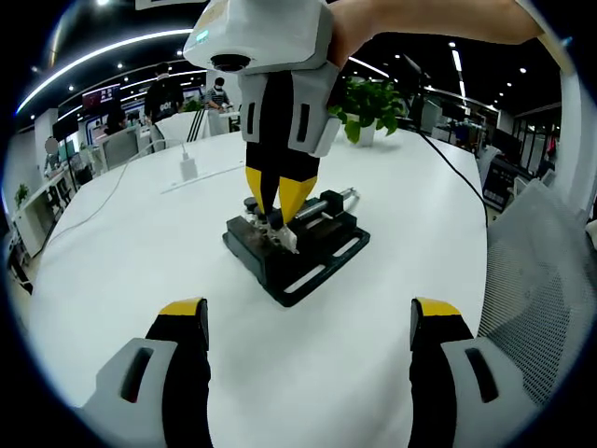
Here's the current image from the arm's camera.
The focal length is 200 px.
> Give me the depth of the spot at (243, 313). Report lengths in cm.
16.1
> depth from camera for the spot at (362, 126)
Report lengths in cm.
67.2
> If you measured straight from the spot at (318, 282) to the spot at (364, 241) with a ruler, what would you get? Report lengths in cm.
9.0
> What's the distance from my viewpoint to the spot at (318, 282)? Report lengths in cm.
19.2
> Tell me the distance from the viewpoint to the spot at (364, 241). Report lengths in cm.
24.6
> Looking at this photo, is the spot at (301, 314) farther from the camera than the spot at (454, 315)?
yes
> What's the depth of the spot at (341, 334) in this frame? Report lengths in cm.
14.7
